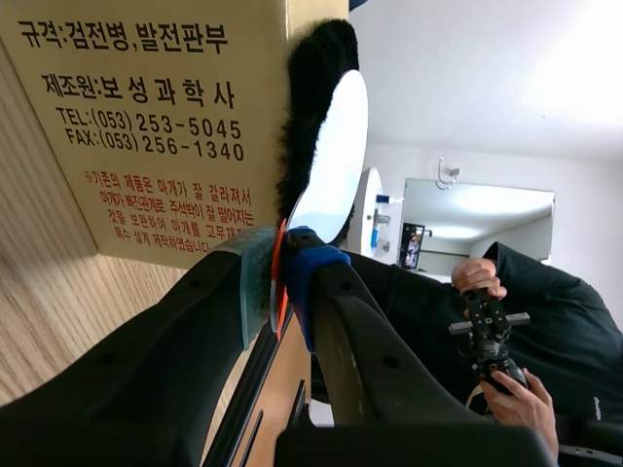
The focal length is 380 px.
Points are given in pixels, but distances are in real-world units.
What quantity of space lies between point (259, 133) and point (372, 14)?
4.709 feet

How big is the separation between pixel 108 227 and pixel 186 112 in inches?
3.09

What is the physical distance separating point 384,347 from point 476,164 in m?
2.540

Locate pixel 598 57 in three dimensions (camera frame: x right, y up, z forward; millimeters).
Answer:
(1018, 630, 1362)

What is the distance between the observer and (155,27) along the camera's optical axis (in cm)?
10.9

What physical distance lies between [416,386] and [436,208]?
2908 millimetres

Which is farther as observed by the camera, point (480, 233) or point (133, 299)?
point (480, 233)

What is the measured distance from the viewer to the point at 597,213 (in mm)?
2194

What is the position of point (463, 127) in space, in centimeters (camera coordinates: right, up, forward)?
(80.1, 56.6, 207.4)

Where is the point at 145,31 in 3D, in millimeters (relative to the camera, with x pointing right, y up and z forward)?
(-51, 59, 111)

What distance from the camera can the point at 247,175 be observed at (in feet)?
0.428

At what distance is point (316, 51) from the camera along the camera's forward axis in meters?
0.115

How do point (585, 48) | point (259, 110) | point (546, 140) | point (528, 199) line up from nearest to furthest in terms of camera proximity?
point (259, 110), point (585, 48), point (546, 140), point (528, 199)

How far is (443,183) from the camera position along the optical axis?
2.427 meters

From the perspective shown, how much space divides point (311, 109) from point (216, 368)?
0.077m

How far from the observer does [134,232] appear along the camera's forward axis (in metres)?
0.165

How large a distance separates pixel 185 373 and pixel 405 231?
2838 millimetres

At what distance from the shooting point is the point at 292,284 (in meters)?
0.112

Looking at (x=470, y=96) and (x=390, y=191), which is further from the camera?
(x=390, y=191)

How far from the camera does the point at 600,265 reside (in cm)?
217.2

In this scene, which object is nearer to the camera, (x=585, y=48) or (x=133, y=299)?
(x=133, y=299)

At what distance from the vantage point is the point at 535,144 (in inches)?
83.21

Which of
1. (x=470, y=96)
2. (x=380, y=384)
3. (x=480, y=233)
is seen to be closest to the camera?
(x=380, y=384)
